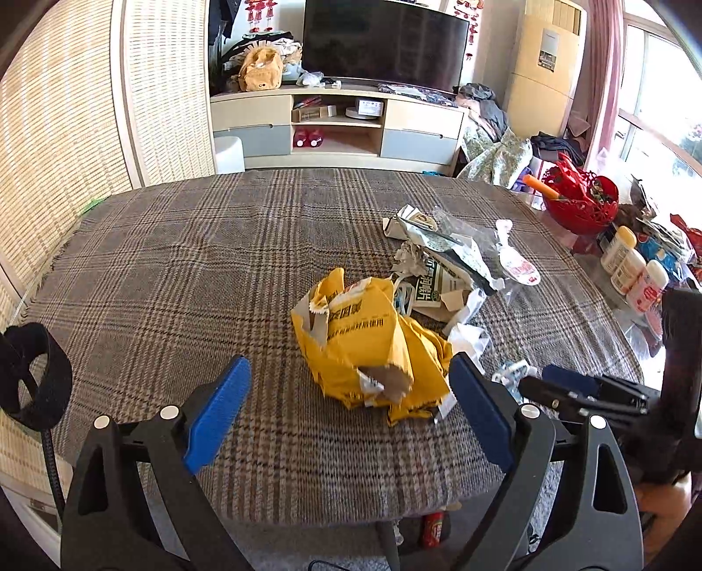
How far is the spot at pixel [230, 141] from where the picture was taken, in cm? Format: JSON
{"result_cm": 110.5}

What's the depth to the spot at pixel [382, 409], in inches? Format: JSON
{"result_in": 7.6}

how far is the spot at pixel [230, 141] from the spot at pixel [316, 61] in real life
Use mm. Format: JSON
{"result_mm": 797}

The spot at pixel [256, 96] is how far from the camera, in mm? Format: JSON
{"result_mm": 1100}

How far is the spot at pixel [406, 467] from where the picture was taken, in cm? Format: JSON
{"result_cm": 16.1}

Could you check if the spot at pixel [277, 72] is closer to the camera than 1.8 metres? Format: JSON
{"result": true}

